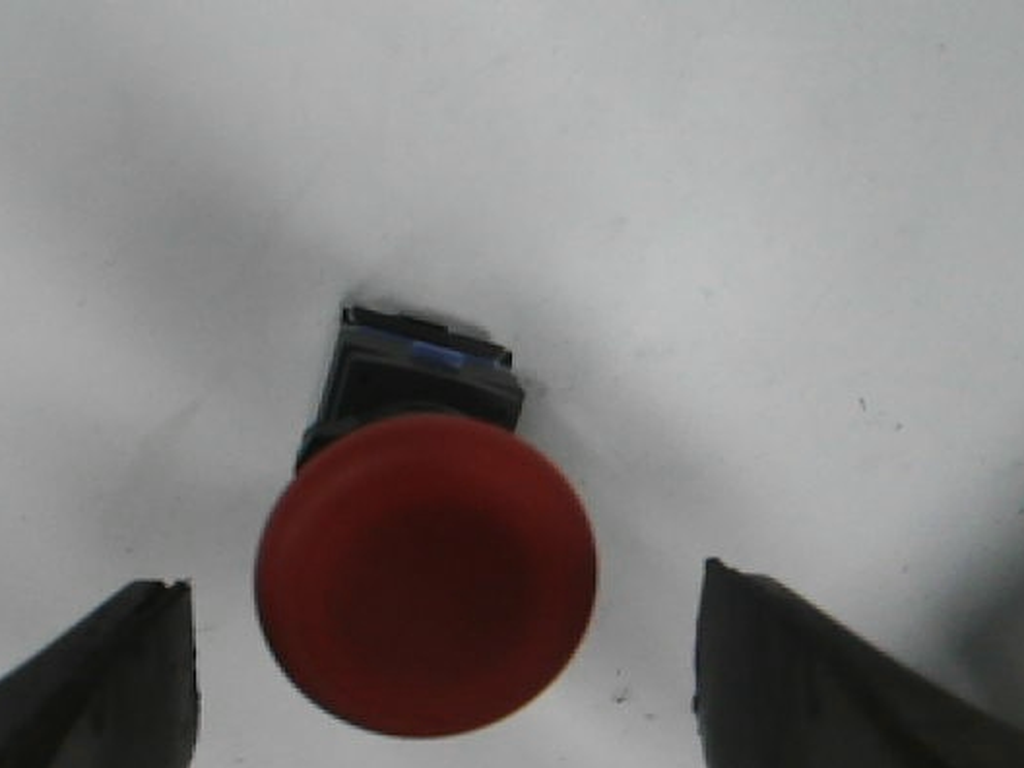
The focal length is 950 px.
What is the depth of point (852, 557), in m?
0.197
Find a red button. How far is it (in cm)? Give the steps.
Location: (425, 576)
Edges: (256, 576), (596, 576)
Span in pixels = 596 - 256 = 340 px
Actual span ≈ 3.8 cm
Depth = focal length × actual span / span in pixels = 950 × 3.8 / 340 = 10.6 cm
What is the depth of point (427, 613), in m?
0.105
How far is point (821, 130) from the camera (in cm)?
17.2
